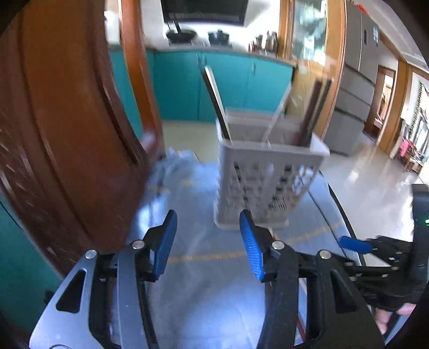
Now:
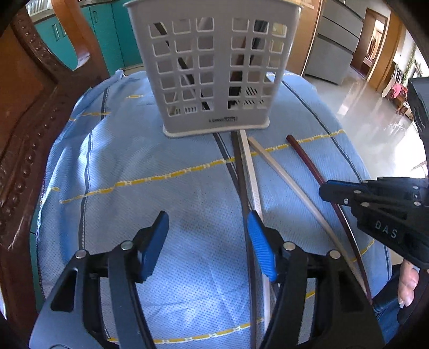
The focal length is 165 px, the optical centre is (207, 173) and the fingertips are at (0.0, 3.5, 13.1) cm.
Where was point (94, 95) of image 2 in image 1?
[157, 173]
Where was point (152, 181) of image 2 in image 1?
[207, 259]
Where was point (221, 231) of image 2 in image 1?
[252, 292]
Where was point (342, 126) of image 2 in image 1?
[341, 218]
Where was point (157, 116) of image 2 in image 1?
[209, 206]
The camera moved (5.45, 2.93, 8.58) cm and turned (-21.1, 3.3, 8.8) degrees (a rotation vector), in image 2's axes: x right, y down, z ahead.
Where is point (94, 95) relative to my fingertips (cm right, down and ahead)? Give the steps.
Same point in image 1: (157, 173)
Lens distortion: too large to triangulate
Estimated depth: about 20.0 cm
Right of the camera: about -18.3 cm
Down from the camera: about -12.7 cm
From the fingertips = (right, down, depth) - fingertips = (-18.3, -12.7, 20.0) - (0.0, 3.5, 13.1) = (-18.3, -16.2, 6.9) cm
If I closed now, would that point be between the fingertips? no
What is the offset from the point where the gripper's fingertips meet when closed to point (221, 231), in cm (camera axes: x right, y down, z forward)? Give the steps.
Same point in image 1: (252, 292)
Lens distortion: too large to triangulate
Estimated depth: about 13.4 cm
Right of the camera: about 1.2 cm
Down from the camera: about 5.0 cm
From the fingertips = (right, down, depth) - fingertips = (1.2, 5.0, 13.4) - (0.0, 3.5, 13.1) = (1.2, 1.5, 0.3) cm
If I closed now, would that point be between the fingertips? maybe
